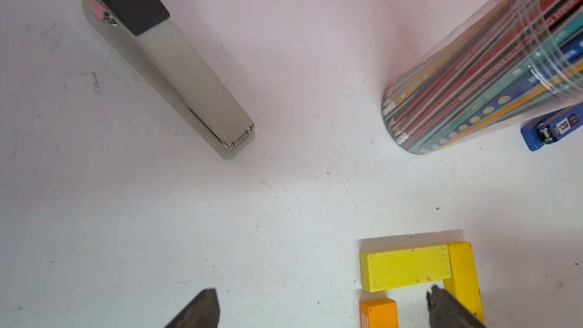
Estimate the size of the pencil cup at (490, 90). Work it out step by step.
Actual span ≈ 14.6 cm
Edge pixels: (412, 153), (566, 29)
Span in pixels = √((566 - 412)² + (153 - 29)²) = 198 px
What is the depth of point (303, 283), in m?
0.207
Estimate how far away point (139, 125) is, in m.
0.188
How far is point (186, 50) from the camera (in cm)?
16.6
